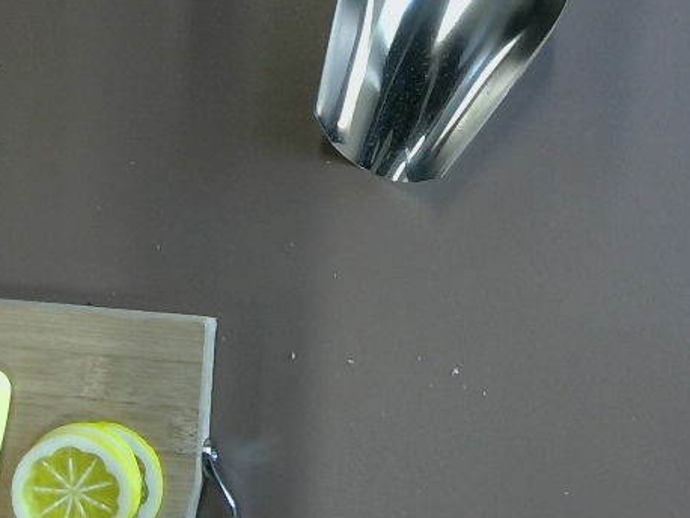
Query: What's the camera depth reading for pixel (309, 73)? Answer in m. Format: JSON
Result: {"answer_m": 0.345}
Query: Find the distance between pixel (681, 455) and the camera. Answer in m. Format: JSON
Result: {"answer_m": 0.342}
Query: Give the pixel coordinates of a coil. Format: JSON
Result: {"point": null}
